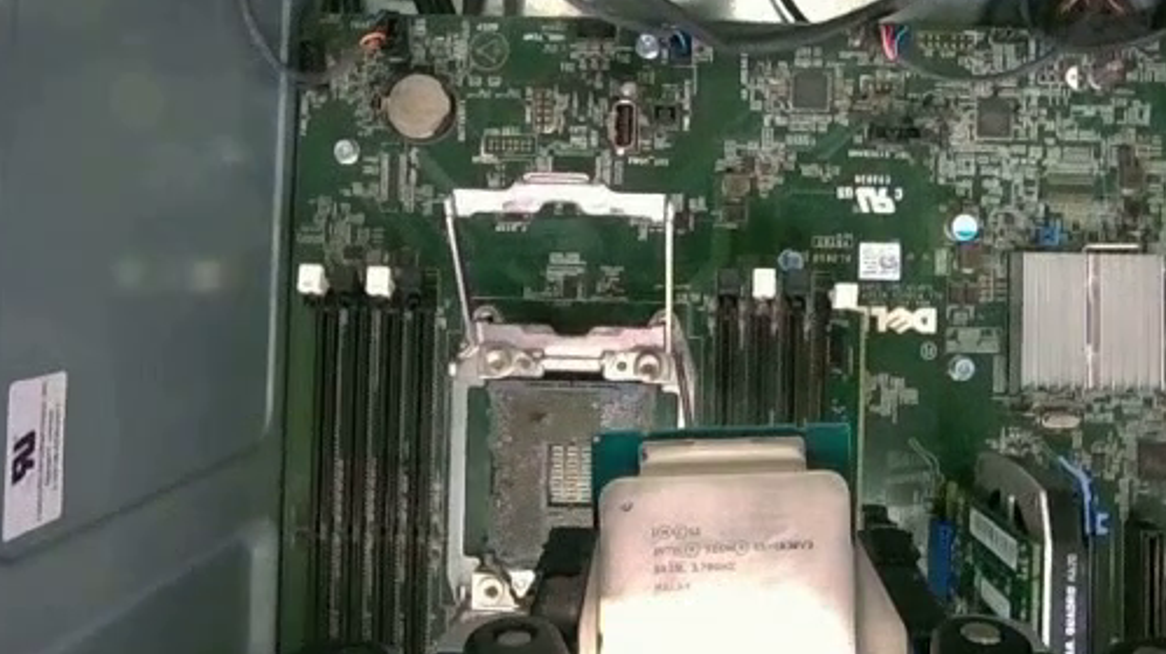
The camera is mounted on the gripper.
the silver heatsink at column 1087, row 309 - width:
46 millimetres
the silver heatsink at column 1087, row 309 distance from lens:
280 millimetres
